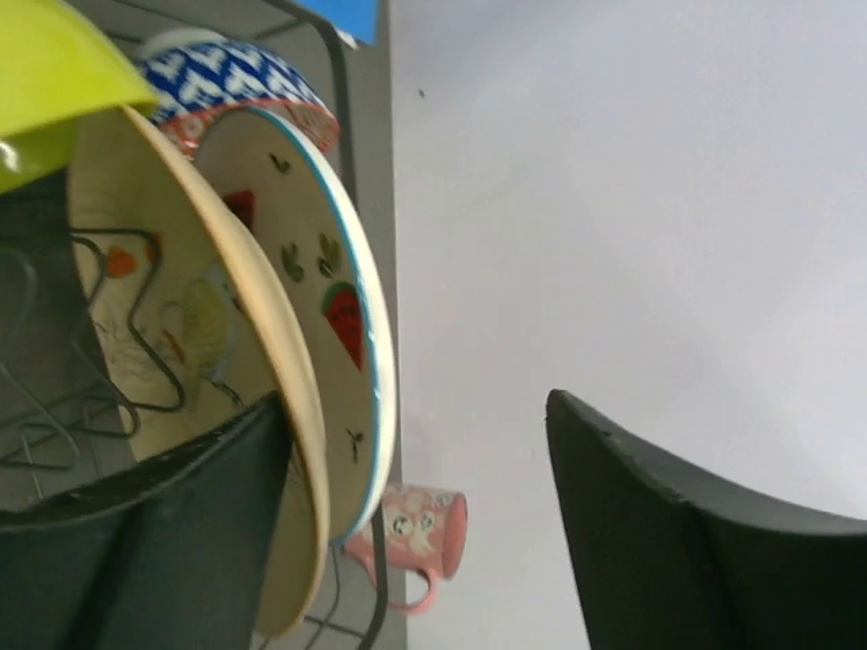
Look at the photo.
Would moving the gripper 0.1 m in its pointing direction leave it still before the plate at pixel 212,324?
No.
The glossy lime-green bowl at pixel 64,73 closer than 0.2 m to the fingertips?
Yes.
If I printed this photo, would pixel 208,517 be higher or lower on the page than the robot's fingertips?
Lower.
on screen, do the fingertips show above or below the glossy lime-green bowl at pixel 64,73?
Below.
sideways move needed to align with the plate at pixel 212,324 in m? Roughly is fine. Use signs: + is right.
-0.09
